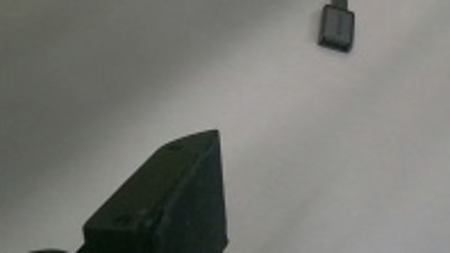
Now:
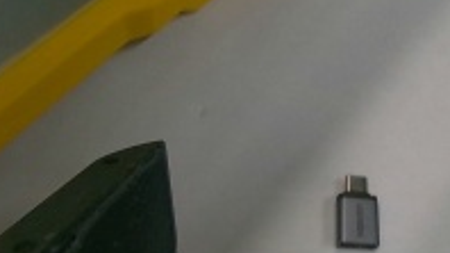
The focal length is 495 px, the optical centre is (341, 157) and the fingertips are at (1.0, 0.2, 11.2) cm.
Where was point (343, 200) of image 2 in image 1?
[328, 10]
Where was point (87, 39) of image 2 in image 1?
out of view
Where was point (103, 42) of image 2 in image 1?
out of view
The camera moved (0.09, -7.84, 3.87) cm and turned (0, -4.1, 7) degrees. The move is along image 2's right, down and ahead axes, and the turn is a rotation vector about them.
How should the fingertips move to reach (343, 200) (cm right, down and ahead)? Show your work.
Match in image 1: (328, 10)
Lens distortion: small
With the camera's turn undone = (328, 10) rotated by (0, 4.1, -7) degrees = (346, 11)
Parallax in y = 11 - 200 = -189 px
Pixels from centre = 11 - 157 = -146 px
Depth = (focal length * move down - pixels from centre * move ahead) / parallax = (495 * (-7.84) - (-146) * 3.87) / (-189) = (-3880.8 - (-565.02)) / (-189) = -3315.78 / (-189) = 17.5 cm
Right of the camera = (x - centre x) * depth / focal length = (343 - 341) * 17.5 / 495 = 0.1 cm
Down from the camera = (y - centre y) * depth / focal length = (200 - 157) * 17.5 / 495 = 1.5 cm
From the fingertips = (right, down, depth) - fingertips = (0.1, 1.5, 17.5) - (1.0, 0.2, 11.2) = (-0.9, 1.3, 6.3) cm
Between the fingers? no
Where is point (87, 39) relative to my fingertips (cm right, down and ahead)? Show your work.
Match in image 1: out of view, so can't triangulate
Depth by eye ≈ 15.8 cm
Right of the camera = (x - centre x) * depth / focal length = (87 - 341) * 15.8 / 495 = -8.1 cm
Down from the camera = (y - centre y) * depth / focal length = (39 - 157) * 15.8 / 495 = -3.8 cm
From the fingertips = (right, down, depth) - fingertips = (-8.1, -3.8, 15.8) - (1.0, 0.2, 11.2) = (-9.1, -4.0, 4.6) cm
Between the fingers? no
